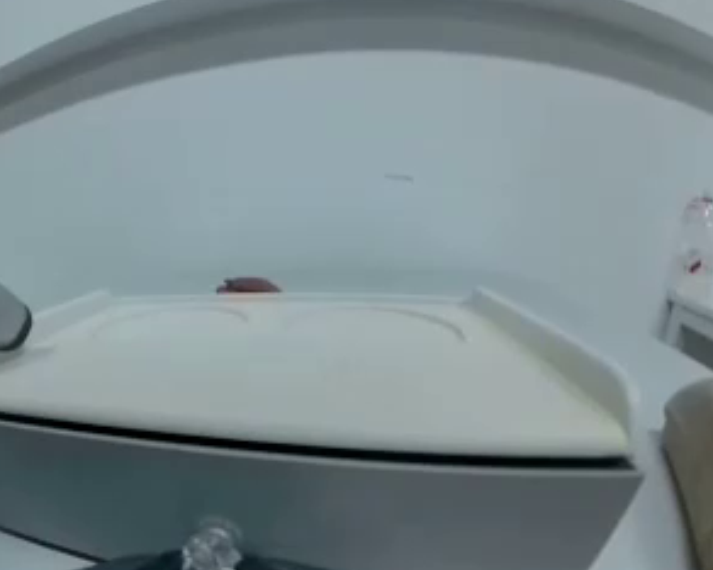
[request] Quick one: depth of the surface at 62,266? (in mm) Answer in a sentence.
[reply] The distance from the camera to the surface at 62,266 is 1012mm.
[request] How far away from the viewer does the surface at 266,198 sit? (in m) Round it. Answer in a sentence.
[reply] The z-distance from the camera to the surface at 266,198 is 1.01m.
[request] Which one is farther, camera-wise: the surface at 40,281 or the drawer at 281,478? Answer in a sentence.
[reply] Checking the surface at 40,281 against the drawer at 281,478, the farther from the camera turns out to be the surface at 40,281.
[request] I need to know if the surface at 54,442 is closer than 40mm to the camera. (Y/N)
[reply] N
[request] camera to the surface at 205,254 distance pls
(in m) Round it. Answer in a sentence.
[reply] The surface at 205,254 lies at roughly 1.02m from the camera.
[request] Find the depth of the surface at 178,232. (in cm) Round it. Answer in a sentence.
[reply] The distance between the lens and the surface at 178,232 is 101cm.
